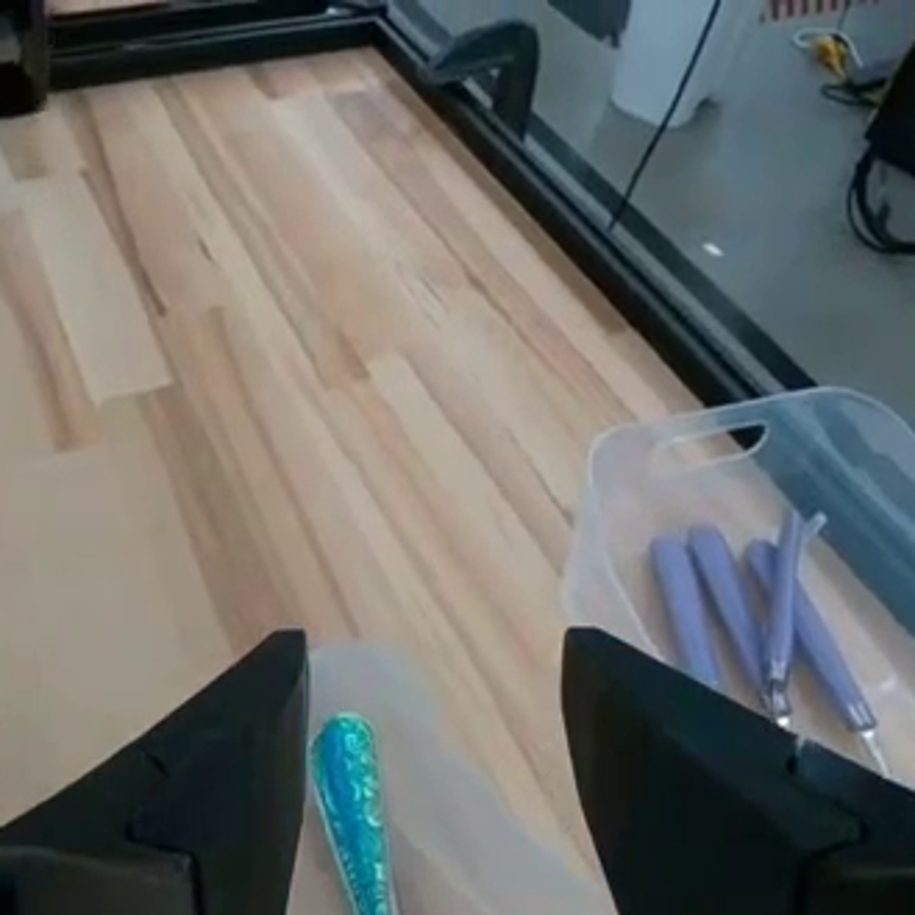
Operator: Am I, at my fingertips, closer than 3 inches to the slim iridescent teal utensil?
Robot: no
